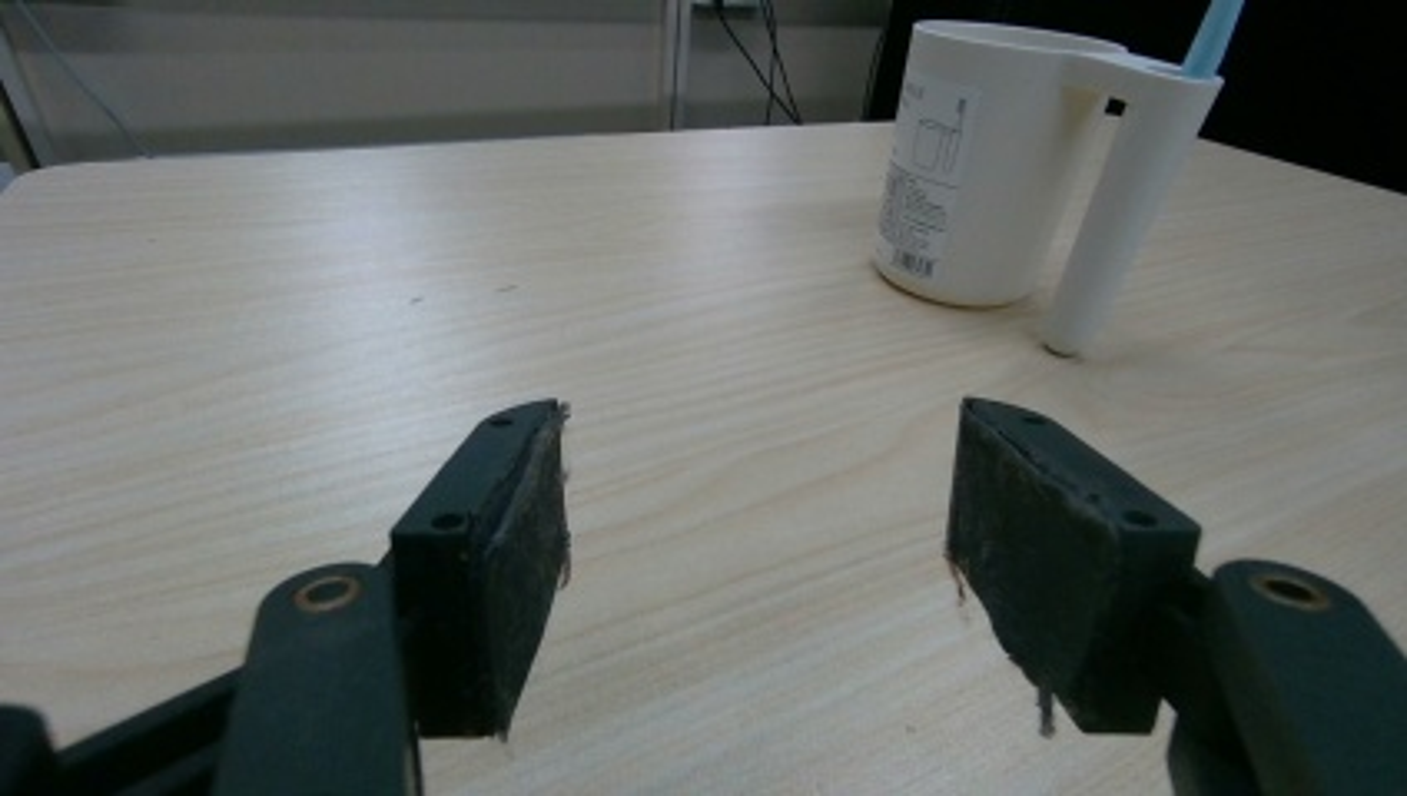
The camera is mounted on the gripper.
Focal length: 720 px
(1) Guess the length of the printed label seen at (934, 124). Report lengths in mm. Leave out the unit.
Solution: 71
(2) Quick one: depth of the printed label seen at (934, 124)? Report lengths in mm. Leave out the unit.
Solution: 261
